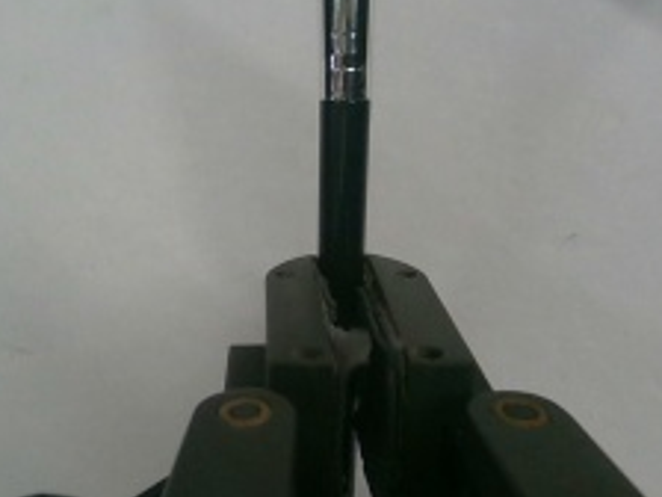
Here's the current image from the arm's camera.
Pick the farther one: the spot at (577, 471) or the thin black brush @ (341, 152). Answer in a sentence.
Out of the spot at (577, 471) and the thin black brush @ (341, 152), the one further from the camera is the thin black brush @ (341, 152).
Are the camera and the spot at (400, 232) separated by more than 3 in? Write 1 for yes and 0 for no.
1
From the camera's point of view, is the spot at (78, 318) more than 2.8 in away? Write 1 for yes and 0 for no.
1
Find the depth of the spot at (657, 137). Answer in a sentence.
The z-distance from the camera to the spot at (657, 137) is 6.0 in.
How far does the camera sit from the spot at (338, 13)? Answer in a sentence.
The camera sees the spot at (338, 13) at a depth of 3.4 in.
